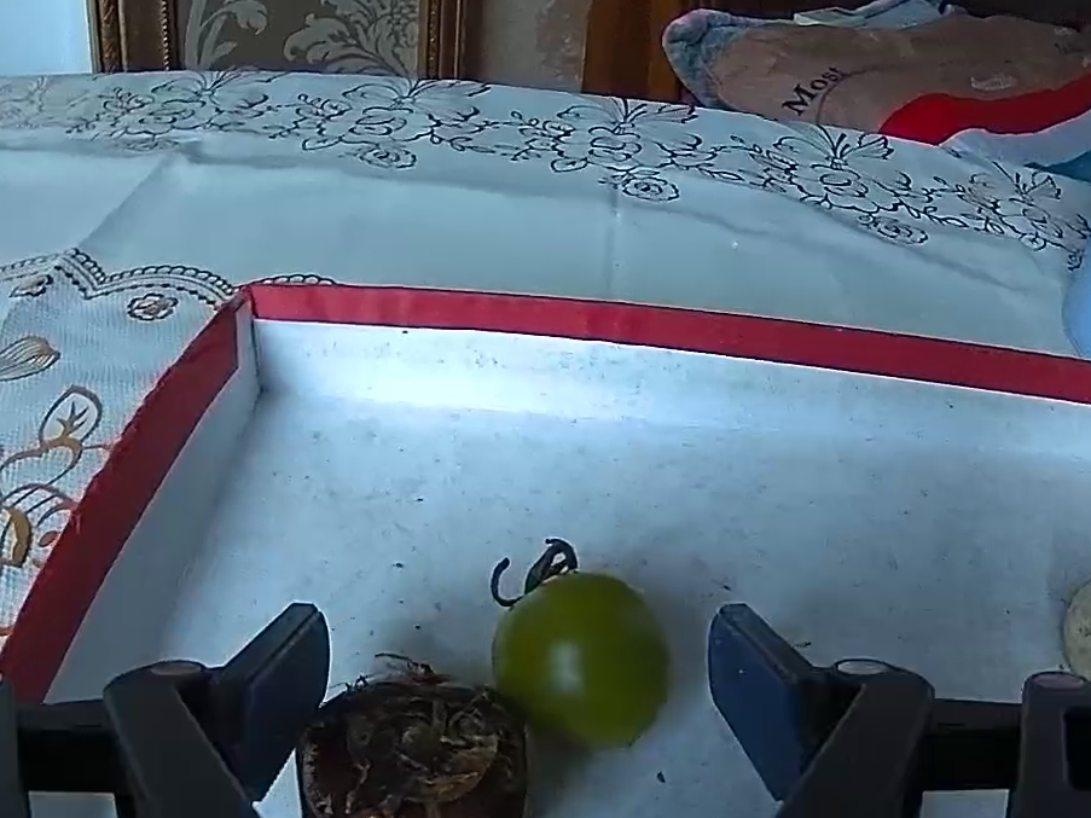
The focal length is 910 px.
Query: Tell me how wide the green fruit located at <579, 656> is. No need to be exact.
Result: 3 cm
